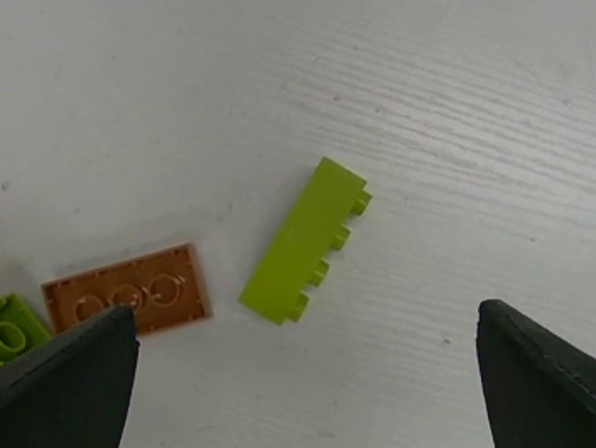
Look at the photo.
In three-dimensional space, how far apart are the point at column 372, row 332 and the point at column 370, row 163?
Approximately 7 centimeters.
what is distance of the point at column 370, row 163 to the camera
Approximately 28 centimeters.
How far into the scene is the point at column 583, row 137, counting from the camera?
Approximately 27 centimeters.
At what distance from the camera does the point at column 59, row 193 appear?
Approximately 29 centimeters.
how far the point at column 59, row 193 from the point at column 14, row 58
Approximately 6 centimeters.
